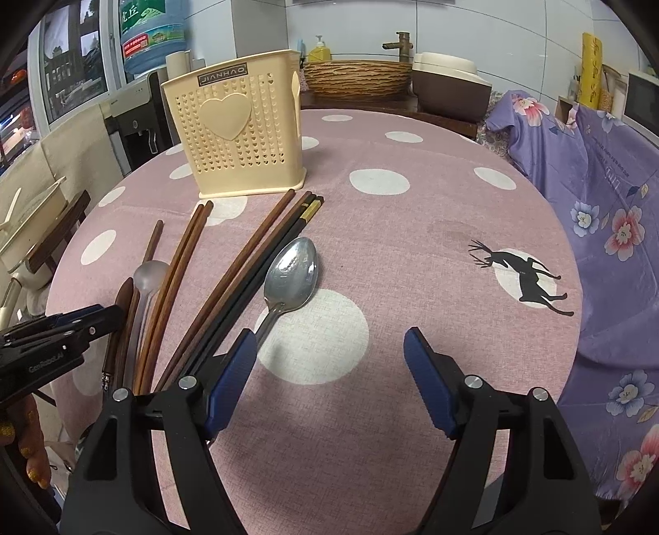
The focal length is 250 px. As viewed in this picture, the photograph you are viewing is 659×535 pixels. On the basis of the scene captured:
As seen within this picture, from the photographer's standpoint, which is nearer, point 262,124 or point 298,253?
point 298,253

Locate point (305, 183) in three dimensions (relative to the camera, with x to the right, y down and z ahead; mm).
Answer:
(-29, -95, 281)

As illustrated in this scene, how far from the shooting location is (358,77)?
58.0 cm

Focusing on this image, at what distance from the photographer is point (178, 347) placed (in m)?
0.14

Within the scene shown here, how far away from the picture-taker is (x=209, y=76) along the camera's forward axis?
0.17 metres

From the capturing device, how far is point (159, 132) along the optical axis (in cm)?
61.6

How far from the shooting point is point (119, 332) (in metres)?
0.14

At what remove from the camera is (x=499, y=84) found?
68.4cm

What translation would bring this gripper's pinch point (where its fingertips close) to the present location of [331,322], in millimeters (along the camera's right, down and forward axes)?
(0, -1, 26)

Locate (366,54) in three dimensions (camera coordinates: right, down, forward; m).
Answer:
(0.157, -0.913, 0.801)

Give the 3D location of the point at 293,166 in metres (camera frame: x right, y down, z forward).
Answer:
(-0.039, -0.105, 0.253)

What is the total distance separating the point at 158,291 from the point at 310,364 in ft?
0.46

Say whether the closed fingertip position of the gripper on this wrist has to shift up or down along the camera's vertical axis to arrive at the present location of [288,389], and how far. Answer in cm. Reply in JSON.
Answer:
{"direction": "down", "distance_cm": 3.1}

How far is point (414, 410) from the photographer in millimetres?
113

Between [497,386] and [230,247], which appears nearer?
[497,386]

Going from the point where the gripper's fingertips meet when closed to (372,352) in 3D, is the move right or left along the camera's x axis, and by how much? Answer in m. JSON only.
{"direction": "right", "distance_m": 0.023}

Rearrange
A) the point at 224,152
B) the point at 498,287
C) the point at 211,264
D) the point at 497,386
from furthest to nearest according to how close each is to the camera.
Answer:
the point at 224,152
the point at 211,264
the point at 498,287
the point at 497,386

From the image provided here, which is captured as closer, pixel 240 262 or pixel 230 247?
pixel 240 262

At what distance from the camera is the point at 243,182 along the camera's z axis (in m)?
0.26

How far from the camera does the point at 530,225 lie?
0.22 m

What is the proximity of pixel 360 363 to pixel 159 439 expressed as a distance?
0.13 m

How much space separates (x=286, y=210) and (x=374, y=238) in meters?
0.09

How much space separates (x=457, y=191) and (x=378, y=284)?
17.6 cm

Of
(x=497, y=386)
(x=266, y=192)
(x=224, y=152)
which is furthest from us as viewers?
(x=266, y=192)

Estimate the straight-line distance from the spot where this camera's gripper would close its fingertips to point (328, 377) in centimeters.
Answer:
2.5

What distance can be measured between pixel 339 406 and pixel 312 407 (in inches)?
0.55
